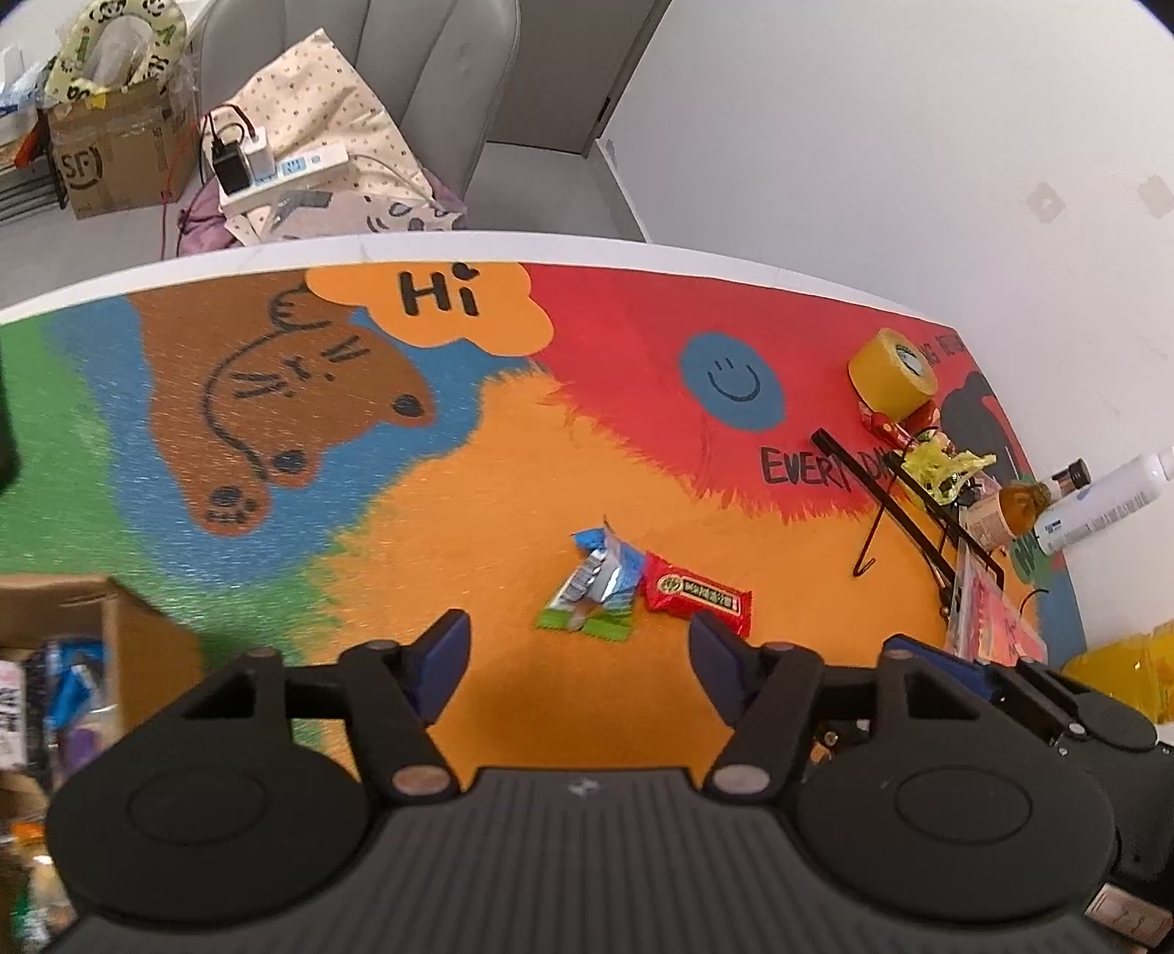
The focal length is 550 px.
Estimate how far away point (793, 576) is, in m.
0.340
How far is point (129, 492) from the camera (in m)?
0.215
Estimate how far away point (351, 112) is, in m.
0.601
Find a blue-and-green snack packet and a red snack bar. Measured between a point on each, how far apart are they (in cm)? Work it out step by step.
Blue-and-green snack packet: pixel (593, 585), depth ≈ 25.9 cm
Red snack bar: pixel (698, 593), depth ≈ 28.6 cm
Gap across the image ≈ 5.8 cm
Depth gap = 28.6 - 25.9 = 2.7 cm
Straight-line distance = √(gap across the image² + depth gap²) = √(5.8² + 2.7²) = 6.4 cm
